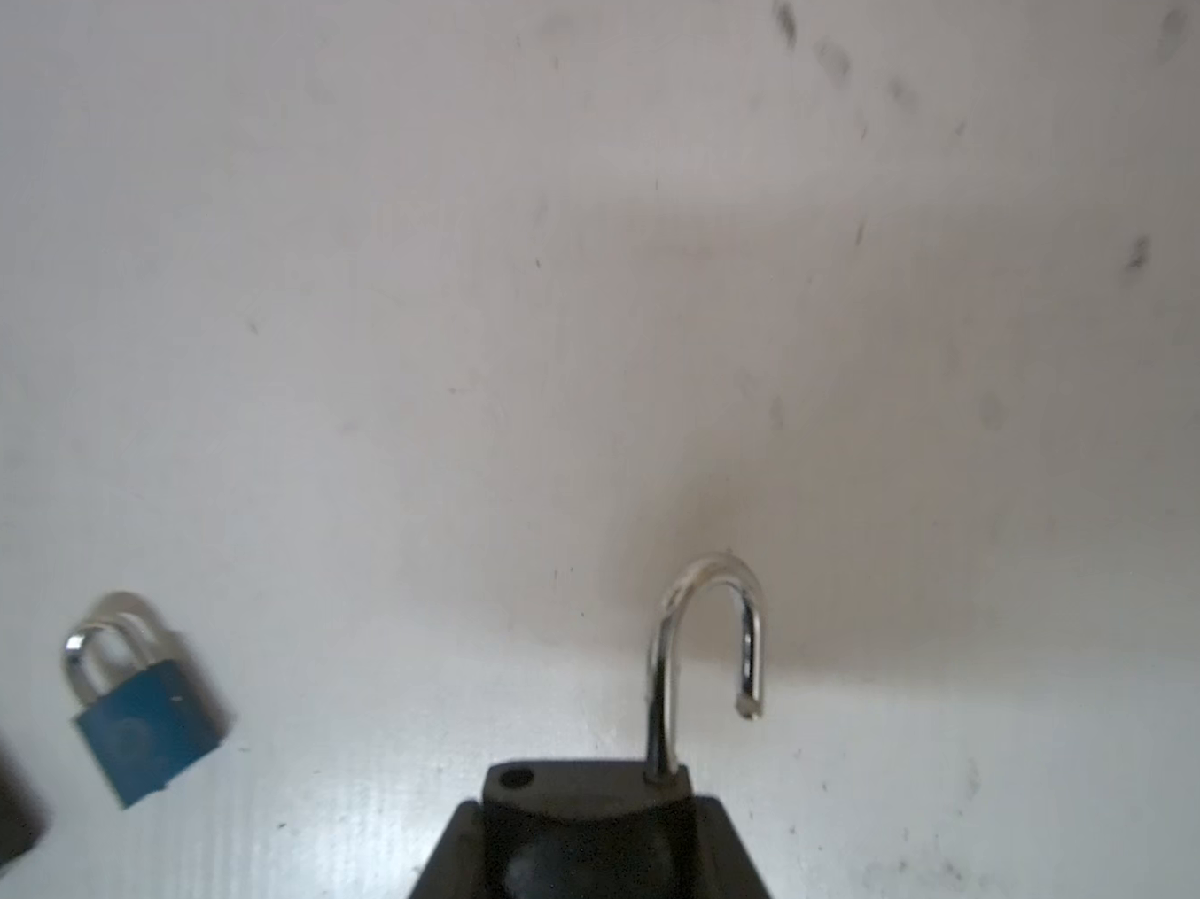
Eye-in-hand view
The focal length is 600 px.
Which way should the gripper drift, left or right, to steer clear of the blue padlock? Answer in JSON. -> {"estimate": "right"}
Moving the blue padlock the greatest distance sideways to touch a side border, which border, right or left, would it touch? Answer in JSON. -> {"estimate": "right"}
